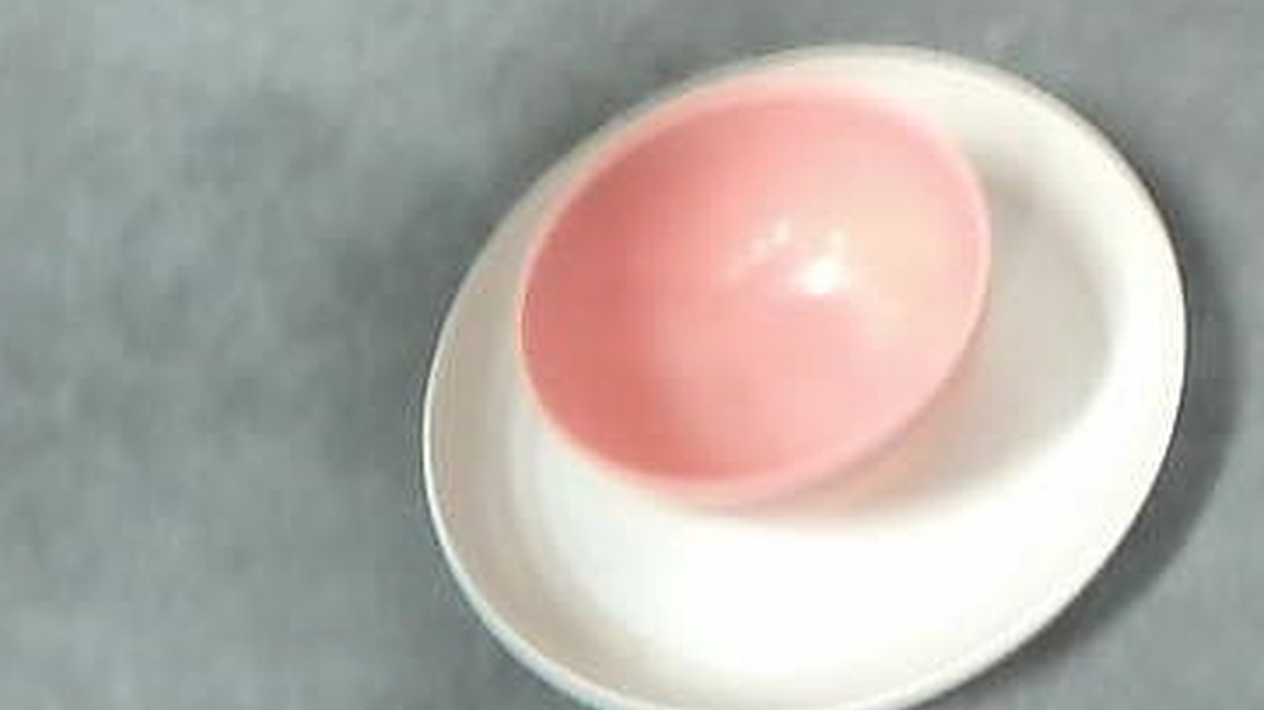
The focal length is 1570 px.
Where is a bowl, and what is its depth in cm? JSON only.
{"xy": [761, 271], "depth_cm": 43.3}
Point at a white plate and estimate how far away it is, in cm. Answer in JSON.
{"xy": [821, 610], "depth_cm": 39.4}
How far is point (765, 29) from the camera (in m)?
0.494
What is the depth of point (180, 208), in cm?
52.0
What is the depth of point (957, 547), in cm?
39.0
